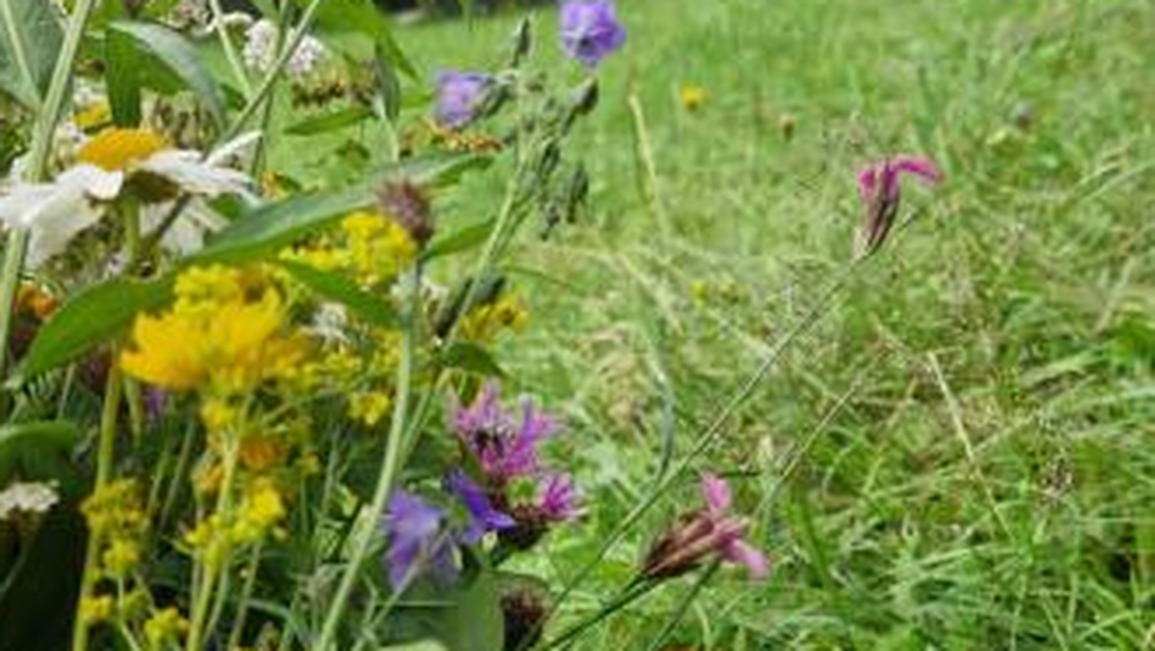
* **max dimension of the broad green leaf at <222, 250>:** 9.9 centimetres.
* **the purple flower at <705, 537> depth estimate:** 60.4 centimetres.
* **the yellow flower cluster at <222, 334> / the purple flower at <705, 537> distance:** 14.2 centimetres.
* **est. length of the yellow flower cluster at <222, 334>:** 3.4 centimetres.
